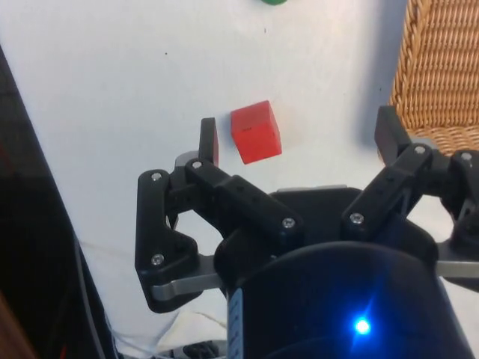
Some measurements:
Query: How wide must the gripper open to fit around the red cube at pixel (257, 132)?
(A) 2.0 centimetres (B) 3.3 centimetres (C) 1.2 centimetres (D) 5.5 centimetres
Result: (D) 5.5 centimetres
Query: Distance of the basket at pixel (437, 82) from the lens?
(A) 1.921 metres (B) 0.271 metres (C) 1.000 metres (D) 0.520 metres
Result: (D) 0.520 metres
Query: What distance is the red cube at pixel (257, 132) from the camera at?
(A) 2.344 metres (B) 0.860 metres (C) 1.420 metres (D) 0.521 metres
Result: (D) 0.521 metres
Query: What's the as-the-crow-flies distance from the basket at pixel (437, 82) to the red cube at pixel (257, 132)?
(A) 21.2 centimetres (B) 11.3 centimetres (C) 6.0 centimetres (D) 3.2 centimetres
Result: (A) 21.2 centimetres
